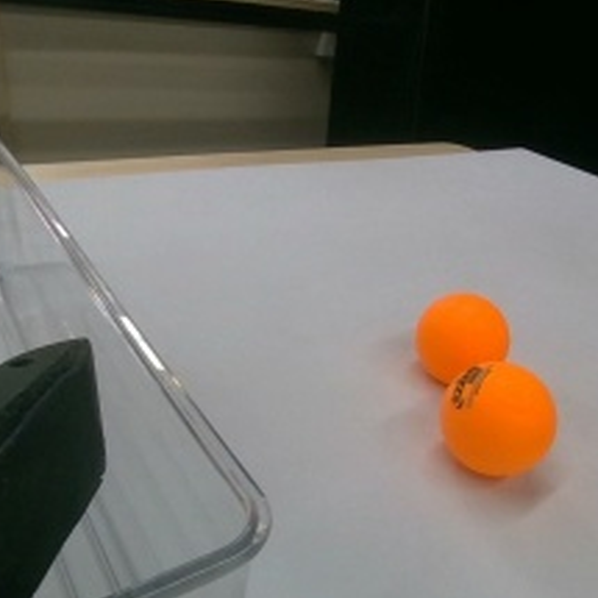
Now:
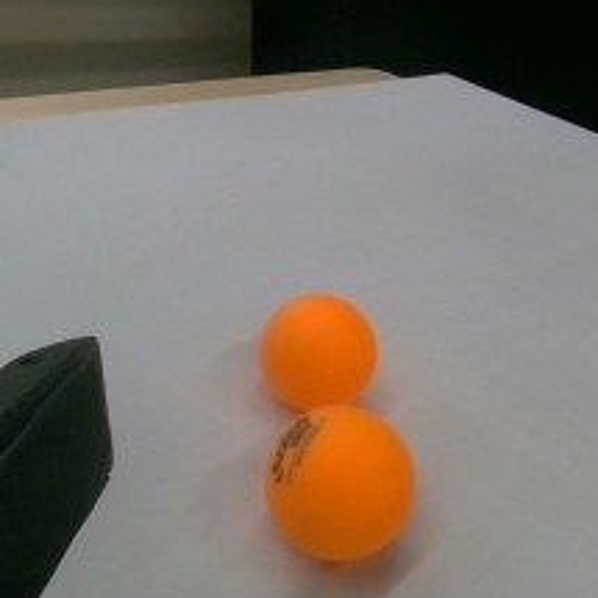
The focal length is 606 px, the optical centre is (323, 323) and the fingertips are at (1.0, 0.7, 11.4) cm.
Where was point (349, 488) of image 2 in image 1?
[514, 411]
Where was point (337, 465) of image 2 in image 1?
[505, 396]
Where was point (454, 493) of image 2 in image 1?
[576, 450]
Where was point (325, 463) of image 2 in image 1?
[496, 392]
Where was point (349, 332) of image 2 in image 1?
[491, 320]
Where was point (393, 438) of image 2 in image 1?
[541, 386]
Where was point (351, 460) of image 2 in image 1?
[514, 394]
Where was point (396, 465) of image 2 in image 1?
[544, 406]
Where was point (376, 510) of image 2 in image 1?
[530, 436]
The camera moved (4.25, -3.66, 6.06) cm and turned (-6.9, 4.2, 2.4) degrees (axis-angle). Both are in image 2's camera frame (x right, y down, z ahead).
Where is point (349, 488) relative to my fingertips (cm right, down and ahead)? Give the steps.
Match in image 1: (514, 411)
Lens distortion: small
With the camera's turn undone = (514, 411) rotated by (6.9, -4.2, -2.4) degrees = (467, 329)
Disparity in y = 329 - 488 = -159 px
Pixels from centre = 329 - 323 = 6 px
Depth = (focal length * move down - pixels from centre * move ahead) / disparity = (606 * (-3.66) - 6 * 6.06) / (-159) = (-2217.96 - 36.36) / (-159) = -2254.32 / (-159) = 14.2 cm
Right of the camera = (x - centre x) * depth / focal length = (349 - 323) * 14.2 / 606 = 0.6 cm
Down from the camera = (y - centre y) * depth / focal length = (488 - 323) * 14.2 / 606 = 3.9 cm
Offset = (right, down, depth) - fingertips = (0.6, 3.9, 14.2) - (1.0, 0.7, 11.4) = (-0.4, 3.2, 2.8) cm
Would closing now pinch that exact spot? no
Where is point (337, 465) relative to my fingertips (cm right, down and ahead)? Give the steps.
Match in image 1: (505, 396)
Lens distortion: small
With the camera's turn undone = (505, 396) rotated by (6.9, -4.2, -2.4) degrees = (458, 315)
Disparity in y = 315 - 465 = -150 px
Pixels from centre = 315 - 323 = -8 px
Depth = (focal length * move down - pixels from centre * move ahead) / disparity = (606 * (-3.66) - (-8) * 6.06) / (-150) = (-2217.96 - (-48.48)) / (-150) = -2169.48 / (-150) = 14.5 cm
Right of the camera = (x - centre x) * depth / focal length = (337 - 323) * 14.5 / 606 = 0.3 cm
Down from the camera = (y - centre y) * depth / focal length = (465 - 323) * 14.5 / 606 = 3.4 cm
Offset = (right, down, depth) - fingertips = (0.3, 3.4, 14.5) - (1.0, 0.7, 11.4) = (-0.7, 2.7, 3.1) cm
Would closing now pinch that exact spot? no
